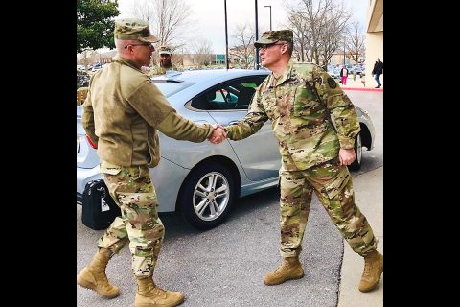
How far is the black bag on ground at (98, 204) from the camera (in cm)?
335.2
